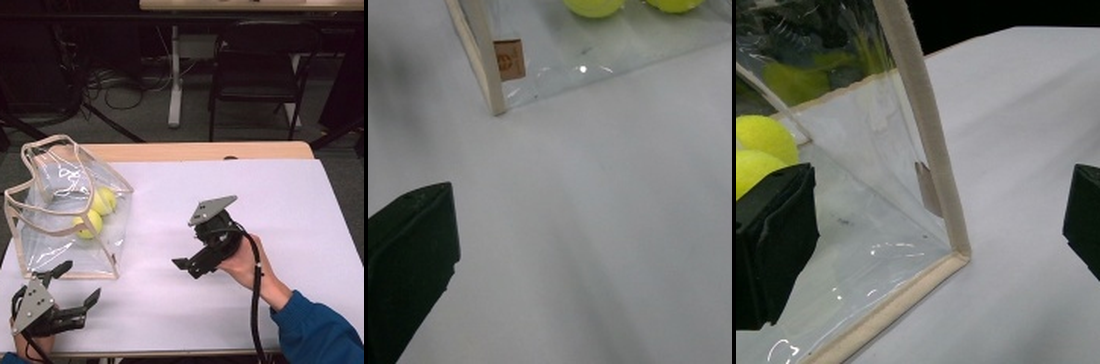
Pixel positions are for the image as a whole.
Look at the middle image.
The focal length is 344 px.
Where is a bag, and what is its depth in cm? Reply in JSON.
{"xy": [608, 40], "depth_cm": 29.4}
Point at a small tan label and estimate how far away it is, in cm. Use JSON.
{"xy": [507, 60], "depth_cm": 22.3}
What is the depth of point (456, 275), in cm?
19.9
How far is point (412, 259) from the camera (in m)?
0.067
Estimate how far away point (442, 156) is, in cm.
23.7
